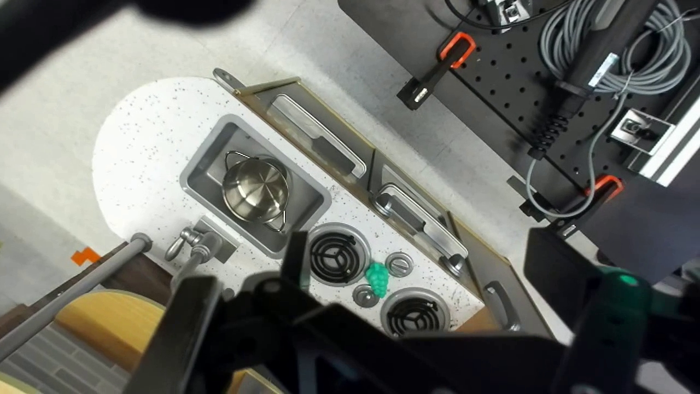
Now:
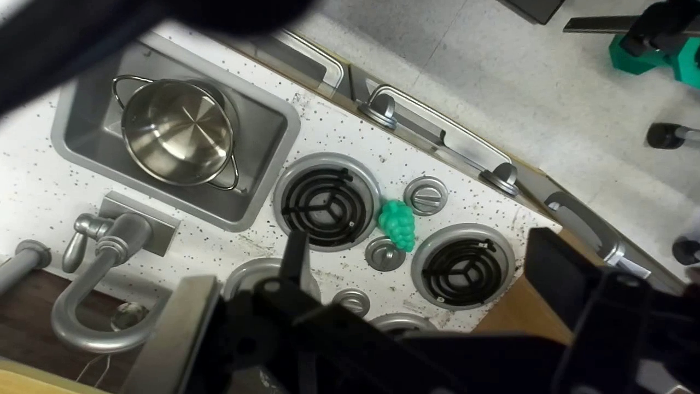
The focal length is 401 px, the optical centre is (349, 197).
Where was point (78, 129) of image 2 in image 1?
[195, 173]
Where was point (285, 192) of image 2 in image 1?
[311, 241]
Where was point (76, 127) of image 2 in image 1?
[195, 172]
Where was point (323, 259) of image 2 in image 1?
[325, 290]
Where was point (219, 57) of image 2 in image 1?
[293, 155]
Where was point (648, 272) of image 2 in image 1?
hidden
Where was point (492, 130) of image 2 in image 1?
[475, 220]
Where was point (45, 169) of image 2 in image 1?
[168, 193]
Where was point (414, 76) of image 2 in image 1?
[423, 166]
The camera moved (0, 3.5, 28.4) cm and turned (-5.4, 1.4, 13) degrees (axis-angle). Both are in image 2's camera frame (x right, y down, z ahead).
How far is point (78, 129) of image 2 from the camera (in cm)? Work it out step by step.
In image 1: (195, 173)
Lens distortion: small
Without the rotation = (195, 173) rotated by (5.4, -1.4, -13) degrees = (177, 172)
Disparity in x = 177 - 78 = 99 px
Pixels from centre = 177 - 349 = -172 px
Depth = (focal length · move right - pixels from centre · move ahead) / disparity = (401 · 0 - (-172) · 28.4) / 99 = (0 - (-4884.8)) / 99 = 4884.8 / 99 = 49.3 cm
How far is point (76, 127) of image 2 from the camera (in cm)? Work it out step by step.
In image 1: (195, 172)
Lens distortion: small
Without the rotation = (195, 172) rotated by (5.4, -1.4, -13) degrees = (177, 171)
Disparity in x = 177 - 76 = 101 px
Pixels from centre = 177 - 349 = -172 px
Depth = (focal length · move right - pixels from centre · move ahead) / disparity = (401 · 0 - (-172) · 28.4) / 101 = (0 - (-4884.8)) / 101 = 4884.8 / 101 = 48.4 cm
